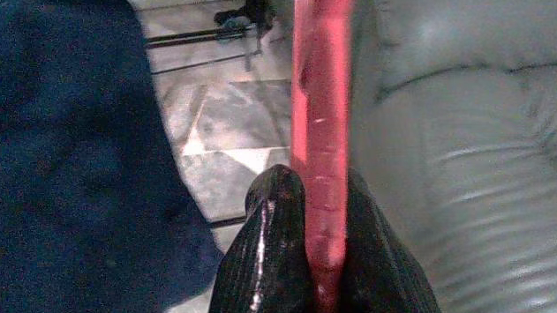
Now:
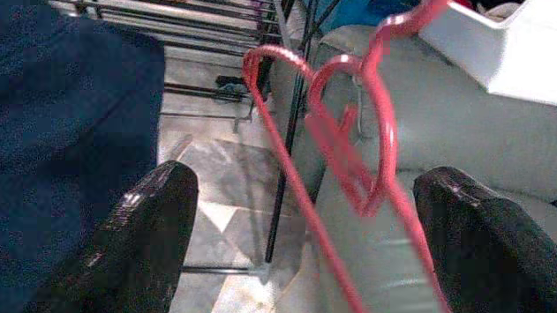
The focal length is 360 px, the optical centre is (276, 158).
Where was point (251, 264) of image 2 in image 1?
hidden
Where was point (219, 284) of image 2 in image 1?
hidden
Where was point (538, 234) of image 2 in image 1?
on the gripper
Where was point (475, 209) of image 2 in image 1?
on the gripper
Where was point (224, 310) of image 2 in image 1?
hidden
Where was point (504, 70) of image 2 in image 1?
out of view
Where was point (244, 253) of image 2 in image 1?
hidden
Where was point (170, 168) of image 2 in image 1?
on the gripper
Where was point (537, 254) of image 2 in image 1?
on the gripper
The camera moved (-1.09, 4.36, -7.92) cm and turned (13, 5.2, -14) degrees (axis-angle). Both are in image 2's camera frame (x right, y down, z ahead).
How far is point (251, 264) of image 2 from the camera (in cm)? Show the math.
Same point in image 1: hidden, so can't triangulate
Depth ≈ 88.0 cm
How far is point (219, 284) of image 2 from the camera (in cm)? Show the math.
Same point in image 1: hidden, so can't triangulate
Depth ≈ 84.2 cm
